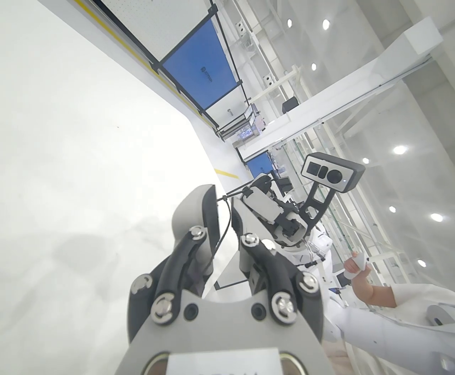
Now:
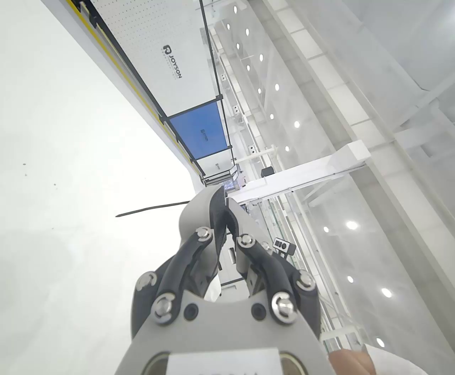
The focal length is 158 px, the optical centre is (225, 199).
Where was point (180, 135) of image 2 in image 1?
[181, 84]
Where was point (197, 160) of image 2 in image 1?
[207, 110]
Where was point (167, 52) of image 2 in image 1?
out of view
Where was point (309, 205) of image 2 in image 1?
[344, 135]
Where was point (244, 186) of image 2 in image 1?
[263, 129]
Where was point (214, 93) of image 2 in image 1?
[206, 8]
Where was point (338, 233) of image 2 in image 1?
[381, 163]
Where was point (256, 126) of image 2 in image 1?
[270, 44]
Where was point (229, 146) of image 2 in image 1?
[239, 82]
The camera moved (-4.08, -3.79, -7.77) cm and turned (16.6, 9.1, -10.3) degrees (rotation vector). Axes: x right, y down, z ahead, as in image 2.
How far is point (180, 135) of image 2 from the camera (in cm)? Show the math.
Match in image 1: (181, 84)
Lens distortion: small
Corrected for the turn = (181, 84) rotated by (-16.6, -9.1, 10.3) degrees = (177, 133)
Parallax in x = 177 - 180 = -3 px, too small to triangulate
Estimated depth ≈ 304.8 cm
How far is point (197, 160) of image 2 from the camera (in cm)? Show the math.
Match in image 1: (207, 110)
Lens distortion: small
Corrected for the turn = (207, 110) rotated by (-16.6, -9.1, 10.3) degrees = (195, 158)
Parallax in x = 195 - 197 = -2 px, too small to triangulate
Estimated depth ≈ 378.0 cm
